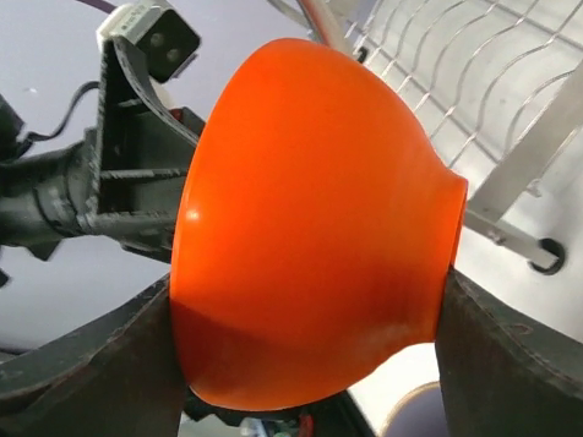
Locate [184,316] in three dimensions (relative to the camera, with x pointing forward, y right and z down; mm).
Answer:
(116, -23, 21)

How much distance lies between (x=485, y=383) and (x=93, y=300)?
2.336 ft

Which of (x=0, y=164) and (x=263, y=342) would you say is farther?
(x=0, y=164)

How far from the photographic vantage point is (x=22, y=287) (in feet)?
2.281

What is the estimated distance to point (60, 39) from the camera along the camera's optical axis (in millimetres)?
595

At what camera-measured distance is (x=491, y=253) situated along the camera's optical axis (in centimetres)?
37.1

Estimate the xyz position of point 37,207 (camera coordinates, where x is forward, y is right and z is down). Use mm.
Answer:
(313, -147, -7)

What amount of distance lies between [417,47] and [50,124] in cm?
42.6

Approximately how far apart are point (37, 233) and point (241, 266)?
0.254 m

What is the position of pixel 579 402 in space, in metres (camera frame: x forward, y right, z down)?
(0.061, 0.035, 0.022)

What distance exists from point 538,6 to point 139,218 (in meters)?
0.343

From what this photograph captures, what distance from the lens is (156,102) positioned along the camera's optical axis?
26.3 cm

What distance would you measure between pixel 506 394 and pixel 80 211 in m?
0.272

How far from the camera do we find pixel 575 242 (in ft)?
1.046

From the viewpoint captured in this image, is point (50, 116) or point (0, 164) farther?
point (50, 116)

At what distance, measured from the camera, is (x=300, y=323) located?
0.115 meters

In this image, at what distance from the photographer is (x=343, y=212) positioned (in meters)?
0.115

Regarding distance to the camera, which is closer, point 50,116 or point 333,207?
point 333,207

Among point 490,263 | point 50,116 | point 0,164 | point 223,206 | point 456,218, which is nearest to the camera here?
point 223,206

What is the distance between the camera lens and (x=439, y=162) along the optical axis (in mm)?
138

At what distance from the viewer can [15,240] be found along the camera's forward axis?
32.9 centimetres

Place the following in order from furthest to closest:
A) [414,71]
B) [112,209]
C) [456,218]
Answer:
[414,71], [112,209], [456,218]
